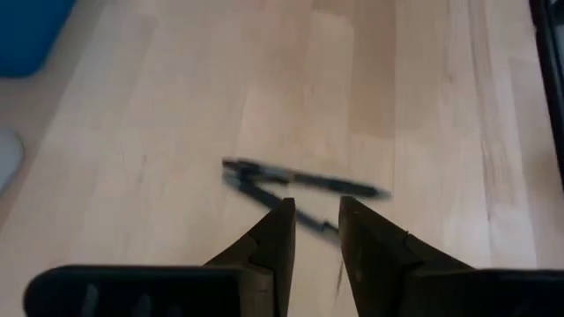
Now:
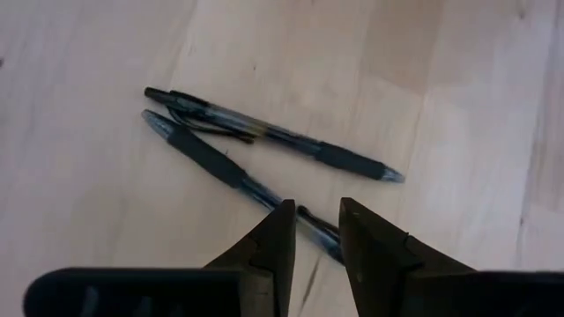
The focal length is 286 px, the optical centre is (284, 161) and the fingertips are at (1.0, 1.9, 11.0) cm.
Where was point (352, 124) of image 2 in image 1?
[349, 165]
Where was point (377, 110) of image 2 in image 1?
[364, 153]
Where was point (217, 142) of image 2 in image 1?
[267, 187]
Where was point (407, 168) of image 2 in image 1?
[393, 188]
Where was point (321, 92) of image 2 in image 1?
[325, 147]
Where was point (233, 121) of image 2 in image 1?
[275, 173]
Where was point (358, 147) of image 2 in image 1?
[356, 179]
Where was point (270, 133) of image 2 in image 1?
[298, 177]
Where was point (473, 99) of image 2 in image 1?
[429, 137]
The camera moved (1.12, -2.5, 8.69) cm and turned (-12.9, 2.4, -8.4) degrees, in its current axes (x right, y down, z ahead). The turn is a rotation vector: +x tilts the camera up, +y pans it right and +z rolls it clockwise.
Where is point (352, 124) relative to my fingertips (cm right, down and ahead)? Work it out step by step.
Same point in image 1: (349, 165)
Lens distortion: small
Without the rotation = (349, 165) rotated by (12.9, -2.4, 8.4) degrees = (341, 109)
Disparity in y = 109 - 124 = -15 px
Pixels from centre = 109 - 161 = -52 px
Depth = (focal length * move down - pixels from centre * move ahead) / disparity = (286 * (-2.5) - (-52) * 8.69) / (-15) = (-715 - (-451.88)) / (-15) = -263.12 / (-15) = 17.5 cm
Right of the camera = (x - centre x) * depth / focal length = (352 - 284) * 17.5 / 286 = 4.2 cm
Down from the camera = (y - centre y) * depth / focal length = (124 - 161) * 17.5 / 286 = -2.3 cm
From the fingertips = (right, down, depth) - fingertips = (4.2, -2.3, 17.5) - (1.0, 1.9, 11.0) = (3.2, -4.2, 6.5) cm
Is that point where the fingertips would close? no
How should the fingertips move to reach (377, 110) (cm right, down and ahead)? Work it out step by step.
Same point in image 1: (364, 153)
Lens distortion: small
Without the rotation = (364, 153) rotated by (12.9, -2.4, 8.4) degrees = (358, 99)
Disparity in x = 358 - 377 = -19 px
Pixels from centre = 358 - 284 = 74 px
Depth = (focal length * move right - pixels from centre * move ahead) / disparity = (286 * 1.12 - 74 * 8.69) / (-19) = (320.32 - 643.06) / (-19) = -322.74 / (-19) = 17.0 cm
Right of the camera = (x - centre x) * depth / focal length = (377 - 284) * 17.0 / 286 = 5.5 cm
Down from the camera = (y - centre y) * depth / focal length = (110 - 161) * 17.0 / 286 = -3.0 cm
From the fingertips = (right, down, depth) - fingertips = (5.5, -3.0, 17.0) - (1.0, 1.9, 11.0) = (4.5, -4.9, 6.0) cm
Is that point where the fingertips would close? no
